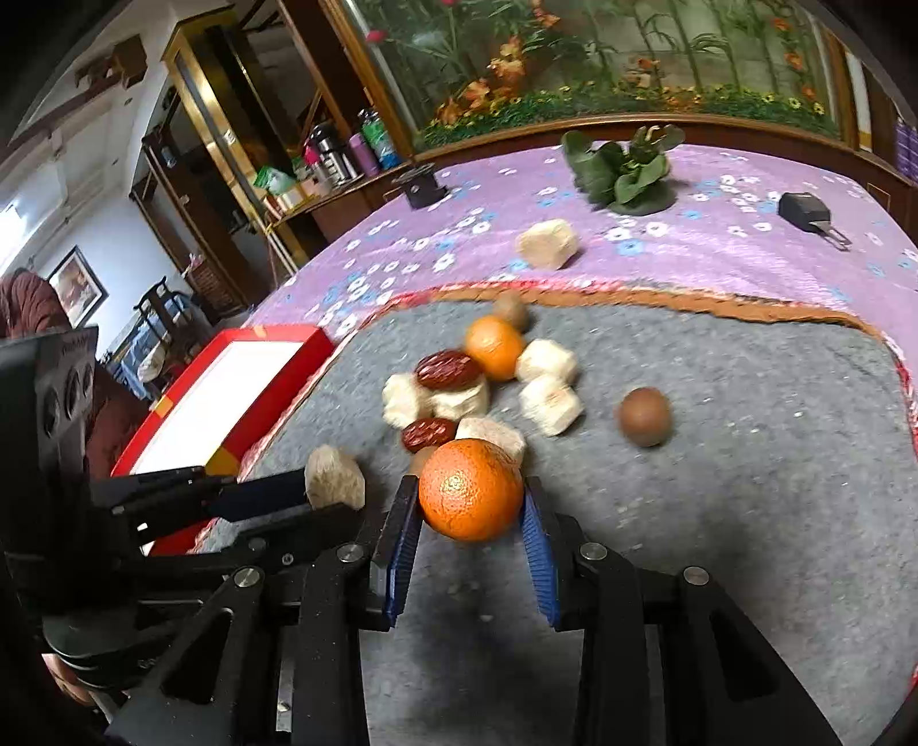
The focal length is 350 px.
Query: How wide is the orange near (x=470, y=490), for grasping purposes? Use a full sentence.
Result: A gripper closing on the orange near (x=470, y=490) needs an opening of about 0.033 meters.
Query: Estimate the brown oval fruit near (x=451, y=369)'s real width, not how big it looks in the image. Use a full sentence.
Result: The brown oval fruit near (x=451, y=369) measures 0.019 meters across.
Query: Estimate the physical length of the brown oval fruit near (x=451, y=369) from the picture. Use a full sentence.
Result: End to end, the brown oval fruit near (x=451, y=369) spans about 0.031 meters.
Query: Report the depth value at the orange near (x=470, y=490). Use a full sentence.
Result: The range from the camera to the orange near (x=470, y=490) is 0.101 meters.
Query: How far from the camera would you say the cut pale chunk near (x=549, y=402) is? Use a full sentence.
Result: The cut pale chunk near (x=549, y=402) sits 0.141 meters from the camera.
